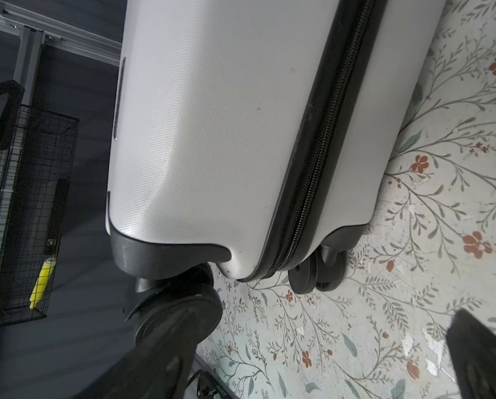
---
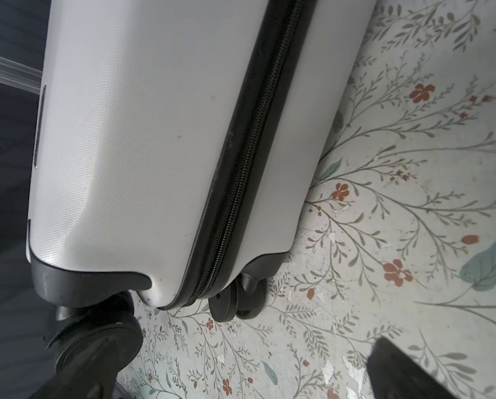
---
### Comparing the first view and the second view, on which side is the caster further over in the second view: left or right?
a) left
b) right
a

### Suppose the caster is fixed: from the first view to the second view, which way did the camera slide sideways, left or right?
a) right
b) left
a

